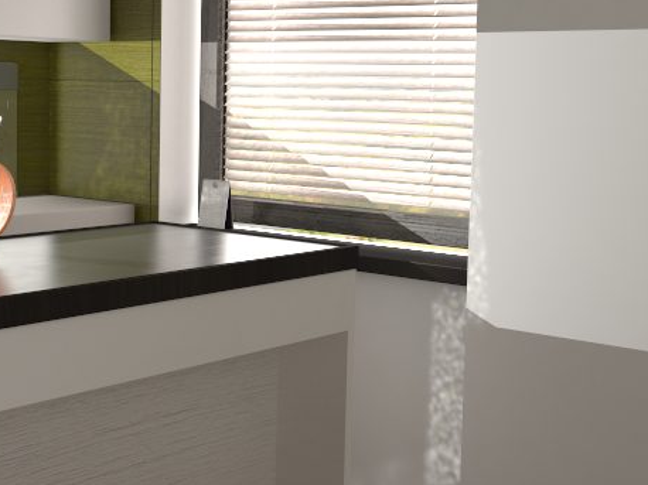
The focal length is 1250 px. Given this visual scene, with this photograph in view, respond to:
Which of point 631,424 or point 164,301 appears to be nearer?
point 164,301

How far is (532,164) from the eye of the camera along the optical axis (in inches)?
125

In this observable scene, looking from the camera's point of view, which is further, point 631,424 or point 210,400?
point 631,424

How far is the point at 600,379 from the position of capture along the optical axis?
3.12 m

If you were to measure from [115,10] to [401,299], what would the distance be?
145 cm

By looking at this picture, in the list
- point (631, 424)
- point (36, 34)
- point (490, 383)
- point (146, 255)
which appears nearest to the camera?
point (146, 255)

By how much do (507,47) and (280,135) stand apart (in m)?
1.07

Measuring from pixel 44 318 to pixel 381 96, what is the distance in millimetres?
1858

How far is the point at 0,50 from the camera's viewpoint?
4.25m

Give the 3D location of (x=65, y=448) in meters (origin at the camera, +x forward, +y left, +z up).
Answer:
(2.52, 0.52, -0.42)

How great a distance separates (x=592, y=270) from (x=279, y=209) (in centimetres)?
124

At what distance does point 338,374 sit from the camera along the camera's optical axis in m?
2.93

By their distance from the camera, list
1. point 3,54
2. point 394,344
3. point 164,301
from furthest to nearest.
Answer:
point 3,54
point 394,344
point 164,301

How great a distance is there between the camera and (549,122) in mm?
3144

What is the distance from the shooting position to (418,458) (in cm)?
361

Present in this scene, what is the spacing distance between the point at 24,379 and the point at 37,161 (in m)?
2.39

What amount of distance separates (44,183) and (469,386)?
1871 millimetres

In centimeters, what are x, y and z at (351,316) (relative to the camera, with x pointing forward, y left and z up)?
(291, -6, -17)

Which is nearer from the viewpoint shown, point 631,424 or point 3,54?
point 631,424

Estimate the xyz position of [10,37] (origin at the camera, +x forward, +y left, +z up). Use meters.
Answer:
(3.97, 1.01, 0.66)

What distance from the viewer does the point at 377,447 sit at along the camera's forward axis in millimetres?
3693

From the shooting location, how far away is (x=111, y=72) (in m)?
4.24

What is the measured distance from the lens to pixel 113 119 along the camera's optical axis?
4.24m
